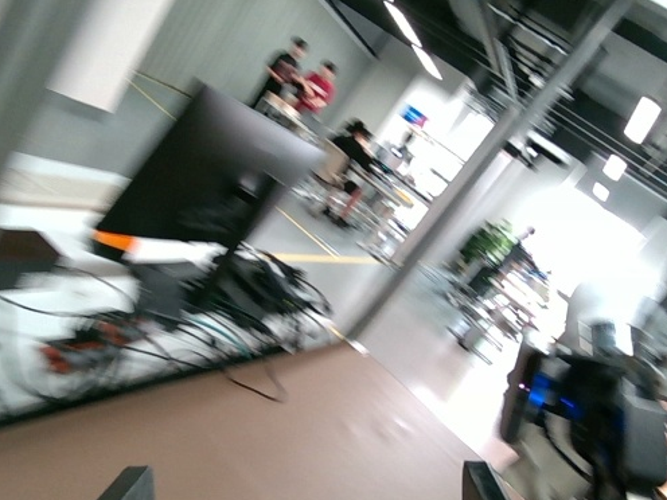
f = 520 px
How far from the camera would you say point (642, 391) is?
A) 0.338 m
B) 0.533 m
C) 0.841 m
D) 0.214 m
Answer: A)
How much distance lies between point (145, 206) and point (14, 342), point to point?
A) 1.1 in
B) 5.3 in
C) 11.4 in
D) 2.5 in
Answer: C)
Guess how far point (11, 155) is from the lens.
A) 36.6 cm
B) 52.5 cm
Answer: A)
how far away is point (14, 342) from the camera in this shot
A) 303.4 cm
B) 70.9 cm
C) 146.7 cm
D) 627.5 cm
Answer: B)
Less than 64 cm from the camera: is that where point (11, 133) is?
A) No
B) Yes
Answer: B)
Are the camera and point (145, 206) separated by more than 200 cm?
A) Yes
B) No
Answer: B)
